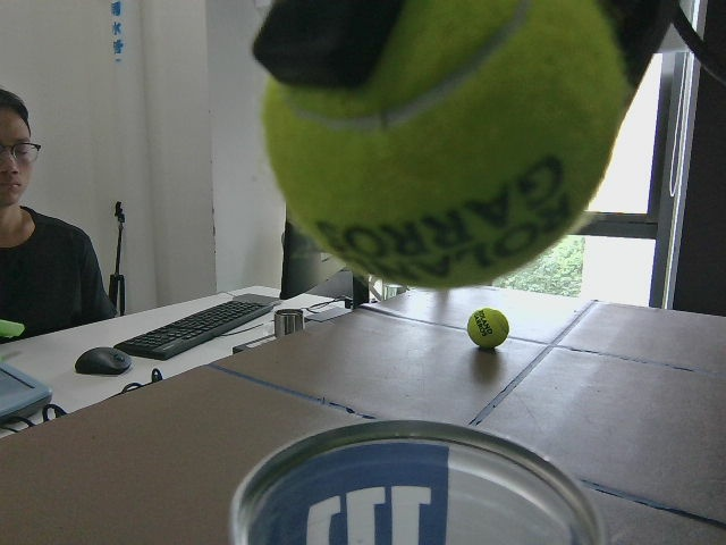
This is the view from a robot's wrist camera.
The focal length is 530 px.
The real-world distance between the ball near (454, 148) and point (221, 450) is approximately 0.489 m.
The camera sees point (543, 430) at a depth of 0.589 m.
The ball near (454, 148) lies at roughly 0.135 m from the camera.
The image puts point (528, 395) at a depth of 0.686 m.
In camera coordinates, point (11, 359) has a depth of 1.093 m.
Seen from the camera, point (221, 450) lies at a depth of 0.542 m.
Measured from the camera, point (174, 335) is 1.218 m away.
